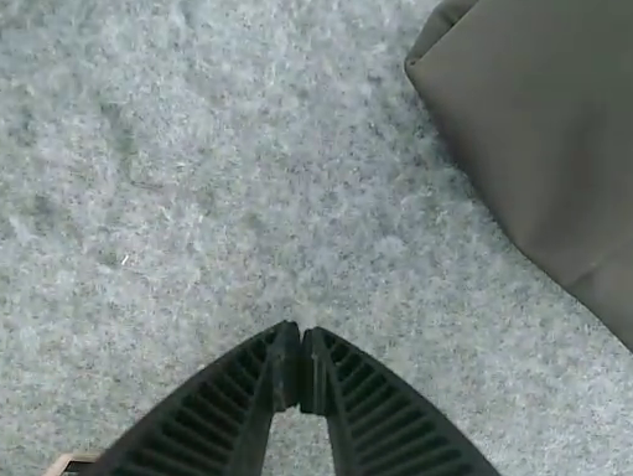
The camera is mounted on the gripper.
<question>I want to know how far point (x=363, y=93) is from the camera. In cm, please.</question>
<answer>The camera is 19.7 centimetres from point (x=363, y=93).</answer>
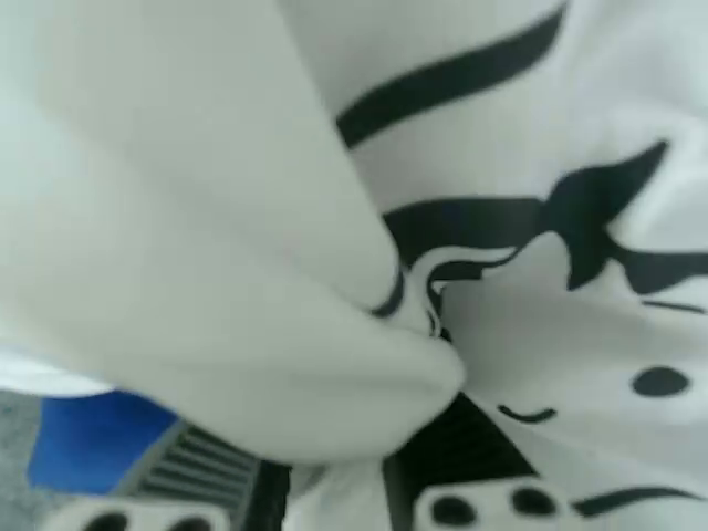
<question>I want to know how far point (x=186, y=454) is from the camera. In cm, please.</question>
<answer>The camera is 12.1 centimetres from point (x=186, y=454).</answer>
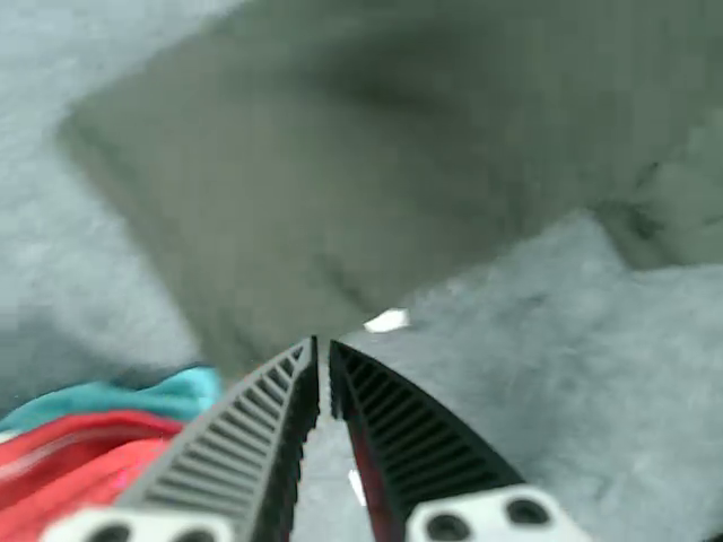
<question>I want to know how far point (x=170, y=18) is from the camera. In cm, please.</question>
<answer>The camera is 23.5 centimetres from point (x=170, y=18).</answer>
